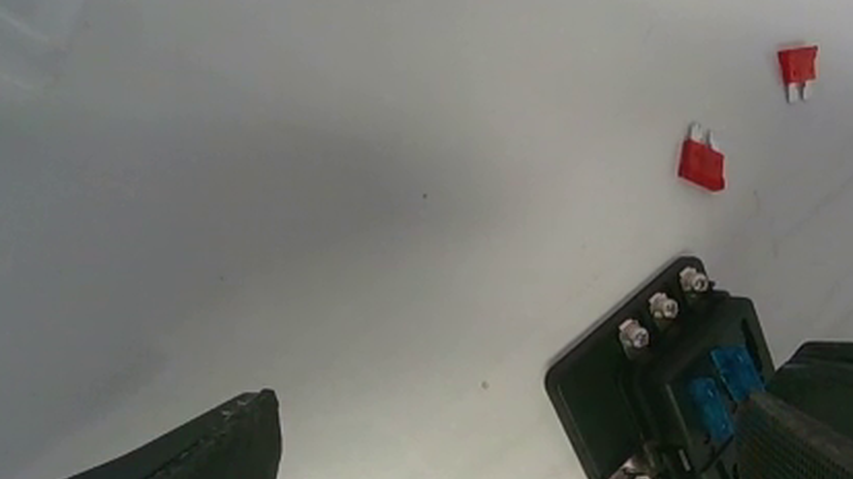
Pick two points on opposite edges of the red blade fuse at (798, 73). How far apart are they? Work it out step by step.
Actual span ≈ 1.9 cm
Endpoints: (798, 46), (798, 100)
Apparent span = 100 − 46 = 54 px
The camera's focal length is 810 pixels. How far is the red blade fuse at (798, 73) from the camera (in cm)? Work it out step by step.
Distance from the camera = focal length × actual span / apparent span = 810 × 1.9 / 54 = 28.5 cm
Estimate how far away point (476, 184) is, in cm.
20.8
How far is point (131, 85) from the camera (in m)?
0.158
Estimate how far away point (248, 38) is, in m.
0.172
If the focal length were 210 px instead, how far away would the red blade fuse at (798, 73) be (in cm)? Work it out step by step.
Distance from the camera = focal length × actual span / apparent span = 210 × 1.9 / 54 = 7.4 cm
